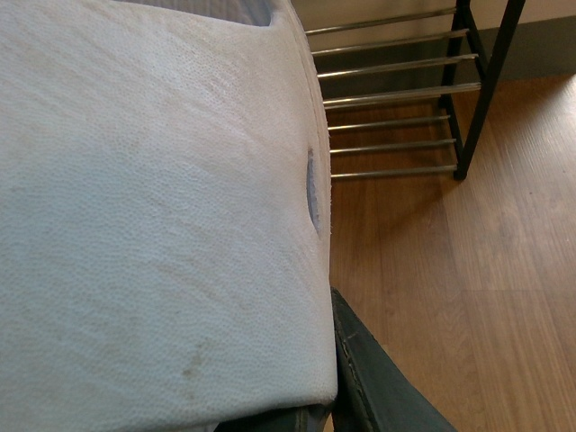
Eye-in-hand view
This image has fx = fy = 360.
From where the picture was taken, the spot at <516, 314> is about 47.9 cm away.
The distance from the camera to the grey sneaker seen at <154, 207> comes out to 5.8 cm.
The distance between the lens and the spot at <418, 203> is 59.3 cm.
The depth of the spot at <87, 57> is 6.1 cm.
